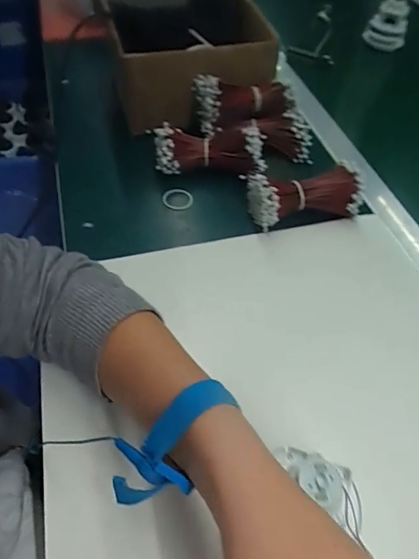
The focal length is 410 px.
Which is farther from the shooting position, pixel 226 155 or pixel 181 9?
pixel 181 9

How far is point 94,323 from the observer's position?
273 millimetres

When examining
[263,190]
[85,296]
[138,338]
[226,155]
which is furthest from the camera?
[226,155]

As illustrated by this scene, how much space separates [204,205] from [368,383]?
0.295 metres

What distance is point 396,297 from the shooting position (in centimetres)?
44.5

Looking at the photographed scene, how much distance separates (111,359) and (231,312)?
244 mm

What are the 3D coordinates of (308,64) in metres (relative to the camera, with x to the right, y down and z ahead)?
(0.174, -0.376, 0.712)

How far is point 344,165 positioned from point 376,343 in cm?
20.8

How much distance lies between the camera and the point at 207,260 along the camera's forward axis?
17.72 inches

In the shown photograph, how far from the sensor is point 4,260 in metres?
0.279

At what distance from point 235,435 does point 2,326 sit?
175 mm

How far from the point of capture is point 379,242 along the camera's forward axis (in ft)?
1.455

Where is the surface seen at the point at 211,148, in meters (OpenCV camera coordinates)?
(0.003, -0.155, 0.484)

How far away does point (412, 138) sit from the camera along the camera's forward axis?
37.51 inches

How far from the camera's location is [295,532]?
17.4cm

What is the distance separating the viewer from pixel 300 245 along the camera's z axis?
0.451m

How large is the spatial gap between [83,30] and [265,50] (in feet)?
1.099

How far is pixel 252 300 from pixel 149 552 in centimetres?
27.2

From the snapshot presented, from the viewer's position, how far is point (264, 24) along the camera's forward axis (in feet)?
1.726

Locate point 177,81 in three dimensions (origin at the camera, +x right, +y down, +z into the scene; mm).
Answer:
(-39, -241, 495)

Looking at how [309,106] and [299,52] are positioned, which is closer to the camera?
[309,106]

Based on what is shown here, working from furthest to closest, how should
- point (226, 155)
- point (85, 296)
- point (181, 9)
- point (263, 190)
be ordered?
point (181, 9) → point (226, 155) → point (263, 190) → point (85, 296)

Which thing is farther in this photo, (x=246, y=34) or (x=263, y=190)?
(x=246, y=34)
